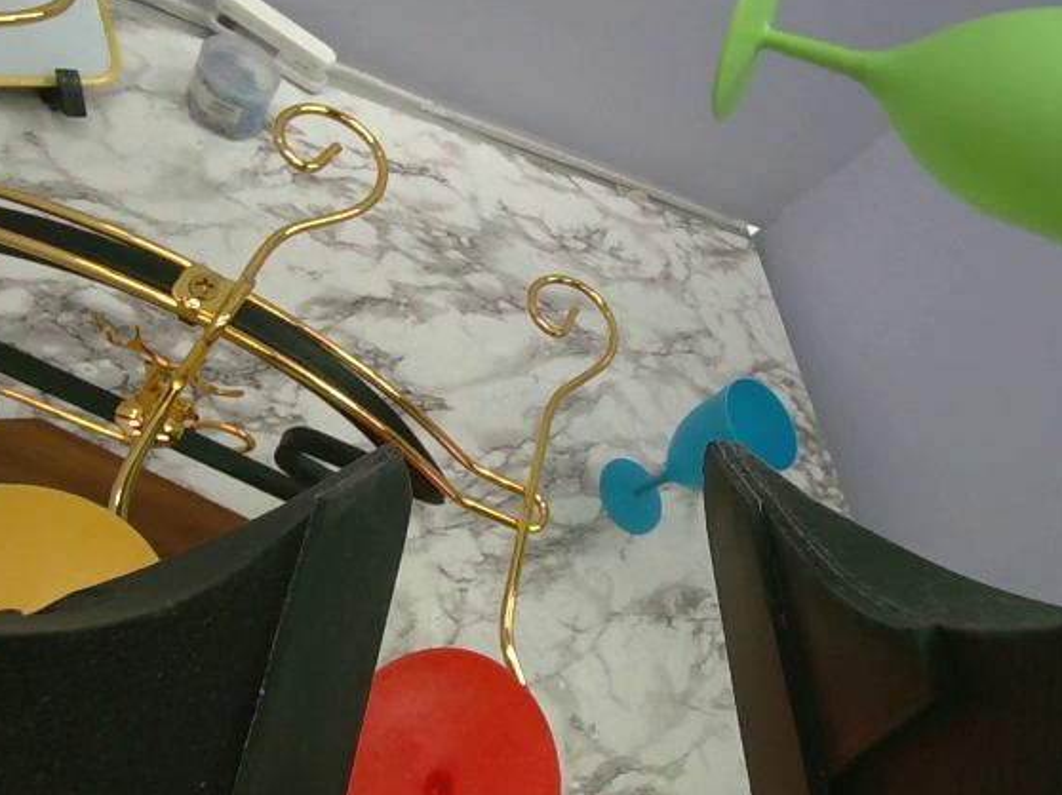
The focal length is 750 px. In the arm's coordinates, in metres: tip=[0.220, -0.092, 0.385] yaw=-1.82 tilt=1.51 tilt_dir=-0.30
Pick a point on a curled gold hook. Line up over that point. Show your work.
Curled gold hook: pixel (511, 601)
Going straight down, the gripper lands at: (144, 726)
Error right in the picture ≈ 0.060 m
Error up in the picture ≈ 0.011 m
Picture right, in the arm's axes = (cos(yaw), sin(yaw)) = (cos(-1.82), sin(-1.82)) = (-0.247, -0.969)
Picture up, in the arm's axes = (-sin(yaw), cos(yaw)) = (0.969, -0.247)
Move = error right · picture right + error up · picture up = 0.060 · (-0.247, -0.969) + 0.011 · (0.969, -0.247) = (-0.004, -0.061) m
New position = tip + move = (0.220, -0.092) + (-0.004, -0.061) = (0.216, -0.153) m
Distance to move = √((-0.004)² + (-0.061)²) = 0.061 m
Lined up before the move (within 0.02 m)? 0.061 ≥ 0.02, so no
